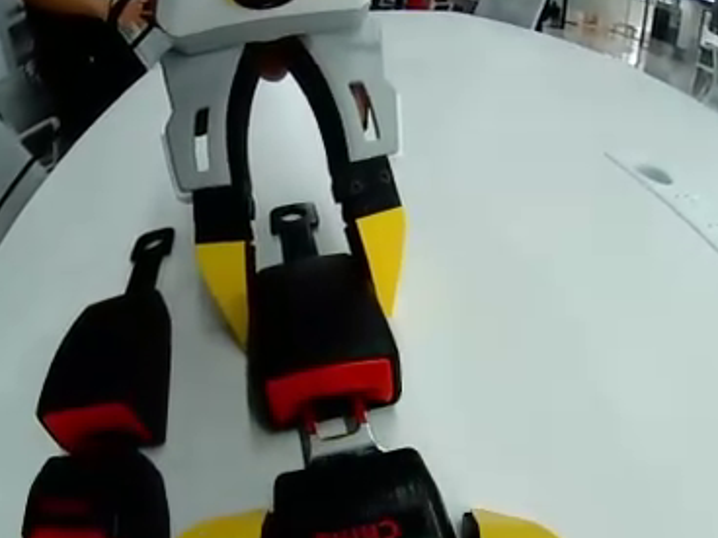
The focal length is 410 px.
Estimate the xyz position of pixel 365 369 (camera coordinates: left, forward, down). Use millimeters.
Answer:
(-2, 135, 33)

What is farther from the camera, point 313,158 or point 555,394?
point 313,158

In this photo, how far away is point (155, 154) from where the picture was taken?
0.377m

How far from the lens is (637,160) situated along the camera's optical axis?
34.0 centimetres

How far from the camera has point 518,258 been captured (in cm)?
22.1

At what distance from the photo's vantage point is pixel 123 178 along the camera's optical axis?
1.132 feet

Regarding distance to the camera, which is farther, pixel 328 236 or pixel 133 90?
pixel 133 90

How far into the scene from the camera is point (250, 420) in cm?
15.2

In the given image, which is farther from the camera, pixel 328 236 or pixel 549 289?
pixel 328 236

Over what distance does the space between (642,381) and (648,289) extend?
73 millimetres

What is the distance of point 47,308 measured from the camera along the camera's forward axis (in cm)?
21.2

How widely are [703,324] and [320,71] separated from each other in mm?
243

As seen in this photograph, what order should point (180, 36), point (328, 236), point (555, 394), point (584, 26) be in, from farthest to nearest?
1. point (584, 26)
2. point (328, 236)
3. point (555, 394)
4. point (180, 36)

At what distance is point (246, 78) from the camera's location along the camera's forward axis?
164mm

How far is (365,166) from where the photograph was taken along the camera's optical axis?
0.550ft

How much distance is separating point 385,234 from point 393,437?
0.268 ft

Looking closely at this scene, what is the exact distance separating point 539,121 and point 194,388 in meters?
0.416

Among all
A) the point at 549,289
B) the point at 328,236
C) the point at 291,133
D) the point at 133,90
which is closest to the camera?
the point at 549,289

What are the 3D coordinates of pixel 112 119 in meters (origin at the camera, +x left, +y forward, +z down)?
(0.385, 0.543, -0.255)

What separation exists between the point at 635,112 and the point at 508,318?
0.530m

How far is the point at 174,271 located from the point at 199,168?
0.305 ft

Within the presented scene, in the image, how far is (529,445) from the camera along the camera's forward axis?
0.137 meters

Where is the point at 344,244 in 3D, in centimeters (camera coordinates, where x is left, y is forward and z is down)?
(0.8, 23.4, -1.4)
